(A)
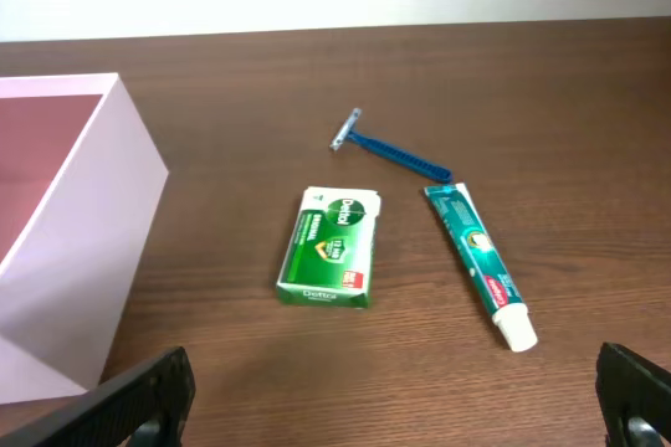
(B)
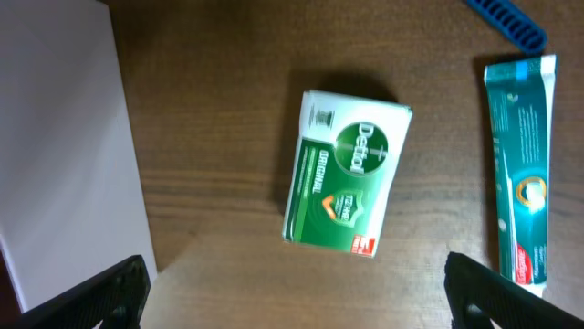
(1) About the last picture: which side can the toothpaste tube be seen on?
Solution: right
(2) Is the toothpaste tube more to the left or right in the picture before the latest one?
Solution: right
